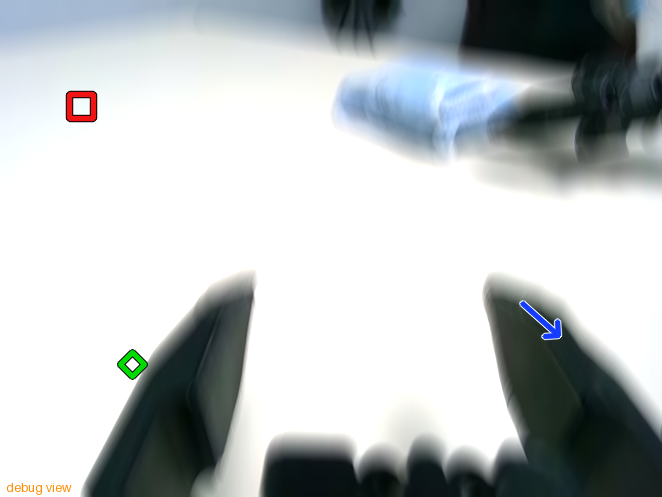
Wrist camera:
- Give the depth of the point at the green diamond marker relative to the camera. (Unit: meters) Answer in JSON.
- {"estimate_m": 0.200}
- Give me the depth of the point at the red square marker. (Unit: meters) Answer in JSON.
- {"estimate_m": 0.507}
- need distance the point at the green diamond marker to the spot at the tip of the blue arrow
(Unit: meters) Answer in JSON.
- {"estimate_m": 0.188}
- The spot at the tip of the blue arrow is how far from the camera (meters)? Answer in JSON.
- {"estimate_m": 0.087}
